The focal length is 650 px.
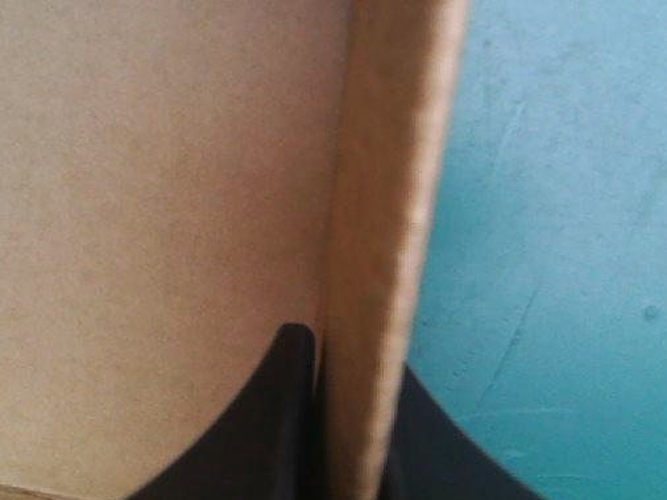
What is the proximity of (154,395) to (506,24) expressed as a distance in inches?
5.63

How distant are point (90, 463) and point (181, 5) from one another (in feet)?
0.452

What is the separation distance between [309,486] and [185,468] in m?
0.038

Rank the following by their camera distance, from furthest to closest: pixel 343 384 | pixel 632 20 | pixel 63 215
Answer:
1. pixel 63 215
2. pixel 632 20
3. pixel 343 384

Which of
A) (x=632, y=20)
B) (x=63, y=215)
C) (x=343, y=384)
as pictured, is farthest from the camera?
(x=63, y=215)

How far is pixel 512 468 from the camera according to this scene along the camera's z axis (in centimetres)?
19.9

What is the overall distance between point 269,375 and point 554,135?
0.358ft

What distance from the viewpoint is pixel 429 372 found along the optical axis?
0.192 meters

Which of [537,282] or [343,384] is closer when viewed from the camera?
[343,384]

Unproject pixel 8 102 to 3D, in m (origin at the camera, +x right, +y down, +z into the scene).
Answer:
(-0.087, -0.040, 0.173)

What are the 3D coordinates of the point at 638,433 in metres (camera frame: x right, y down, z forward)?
(0.087, 0.052, 0.194)

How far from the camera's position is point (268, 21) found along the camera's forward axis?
6.46 inches

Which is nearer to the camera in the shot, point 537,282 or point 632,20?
point 632,20

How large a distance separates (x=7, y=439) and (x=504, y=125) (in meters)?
0.172

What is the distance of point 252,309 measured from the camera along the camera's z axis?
187 millimetres

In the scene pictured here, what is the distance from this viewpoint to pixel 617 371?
0.188 m

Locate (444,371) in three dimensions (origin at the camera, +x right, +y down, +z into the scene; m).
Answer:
(0.032, 0.035, 0.191)

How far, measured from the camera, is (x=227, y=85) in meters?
0.169

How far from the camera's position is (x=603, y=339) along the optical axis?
18.6 cm

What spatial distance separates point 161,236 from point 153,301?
0.064 ft

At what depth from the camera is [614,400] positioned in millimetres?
191

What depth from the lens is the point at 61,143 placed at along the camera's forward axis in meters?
0.176

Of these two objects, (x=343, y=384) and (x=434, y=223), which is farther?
(x=434, y=223)
